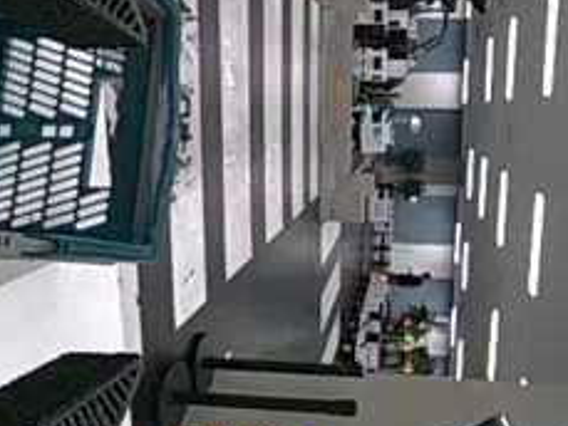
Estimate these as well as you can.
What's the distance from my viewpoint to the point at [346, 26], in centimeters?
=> 738.9
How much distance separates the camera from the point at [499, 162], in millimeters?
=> 8561
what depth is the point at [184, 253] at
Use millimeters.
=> 2768
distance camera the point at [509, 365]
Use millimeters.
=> 7136
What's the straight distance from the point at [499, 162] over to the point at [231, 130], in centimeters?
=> 648.7
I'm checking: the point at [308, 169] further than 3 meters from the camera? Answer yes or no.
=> Yes.
